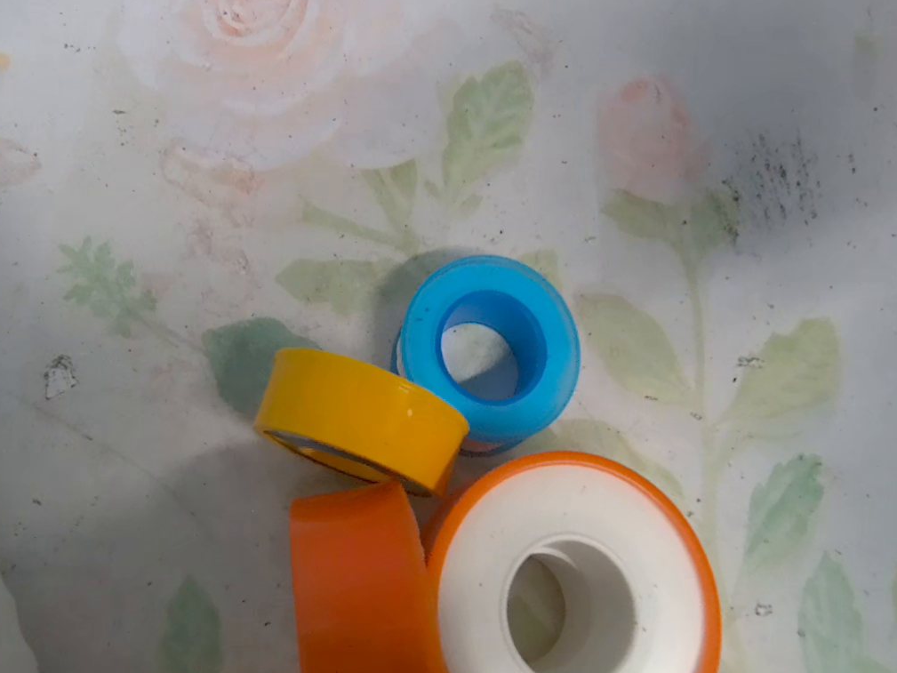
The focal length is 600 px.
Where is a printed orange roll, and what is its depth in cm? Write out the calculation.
Pixel: (373, 671)
Endpoints: (301, 663), (437, 643)
Span in pixels = sqrt((437 - 301)**2 + (663 - 643)**2) = 137 px
Actual span ~ 2.9 cm
Depth = focal length * actual span / span in pixels = 600 * 2.9 / 137 = 12.7 cm
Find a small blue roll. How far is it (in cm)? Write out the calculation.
Pixel: (485, 290)
Endpoints: (430, 276), (551, 422)
Span in pixels = sqrt((551 - 430)**2 + (422 - 276)**2) = 190 px
Actual span ~ 5.4 cm
Depth = focal length * actual span / span in pixels = 600 * 5.4 / 190 = 17.1 cm
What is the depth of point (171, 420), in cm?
18.4
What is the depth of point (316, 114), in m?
0.208
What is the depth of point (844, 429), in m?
0.208
